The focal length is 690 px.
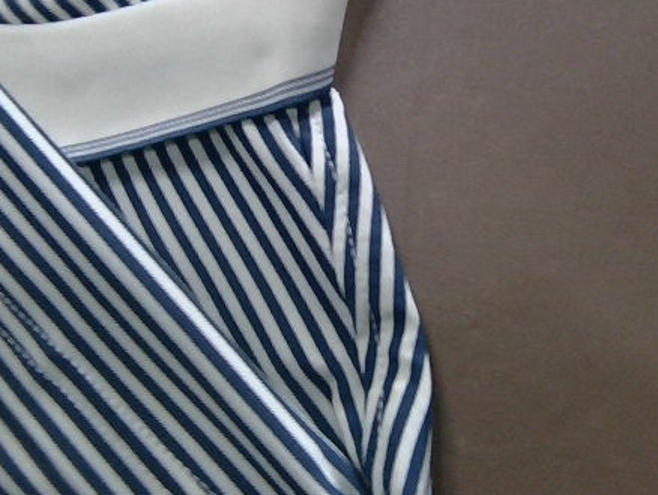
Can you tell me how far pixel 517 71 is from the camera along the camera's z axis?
0.570 ft

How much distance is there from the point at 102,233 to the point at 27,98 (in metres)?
0.050

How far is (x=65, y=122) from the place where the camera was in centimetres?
18.8

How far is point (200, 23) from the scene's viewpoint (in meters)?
0.182

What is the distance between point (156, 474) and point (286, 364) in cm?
4.0

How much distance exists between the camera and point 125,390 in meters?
0.174

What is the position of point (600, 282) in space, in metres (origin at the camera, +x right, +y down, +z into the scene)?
(0.064, 0.008, 0.164)

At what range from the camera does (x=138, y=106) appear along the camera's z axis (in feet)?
0.603

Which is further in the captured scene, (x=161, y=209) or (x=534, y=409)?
(x=161, y=209)

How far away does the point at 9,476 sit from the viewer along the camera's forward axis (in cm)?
17.3

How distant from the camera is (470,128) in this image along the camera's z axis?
174 mm

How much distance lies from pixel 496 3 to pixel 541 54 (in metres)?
0.018

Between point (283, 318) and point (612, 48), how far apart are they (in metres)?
0.106

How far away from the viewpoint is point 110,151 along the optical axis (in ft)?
0.606

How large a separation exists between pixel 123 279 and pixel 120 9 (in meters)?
0.075

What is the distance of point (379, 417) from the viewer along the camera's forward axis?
164mm

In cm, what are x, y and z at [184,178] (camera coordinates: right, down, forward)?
(-3.8, -1.8, 18.3)

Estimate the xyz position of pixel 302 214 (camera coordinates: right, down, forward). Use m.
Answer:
(-0.007, -0.008, 0.174)

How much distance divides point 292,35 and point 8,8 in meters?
0.088
